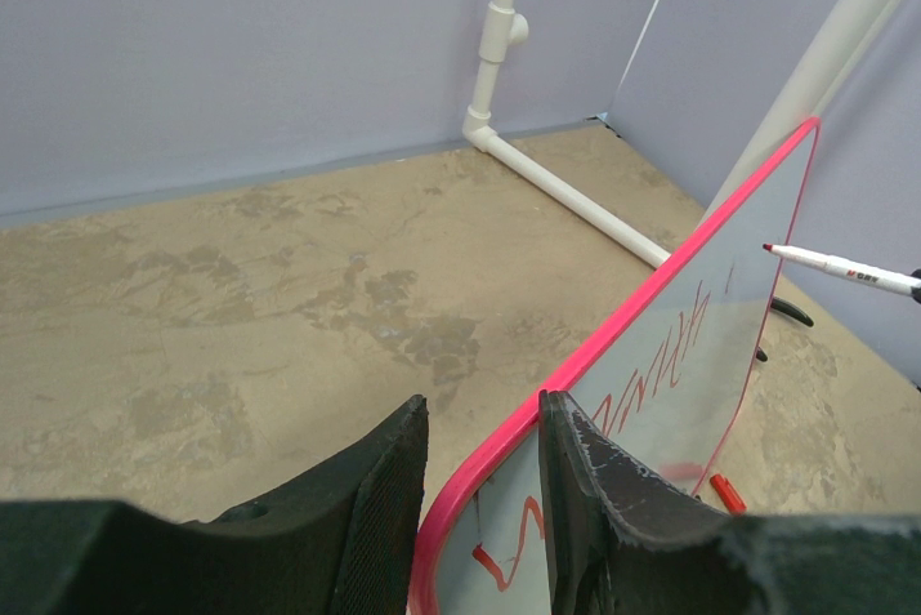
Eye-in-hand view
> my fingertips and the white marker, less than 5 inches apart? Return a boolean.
false
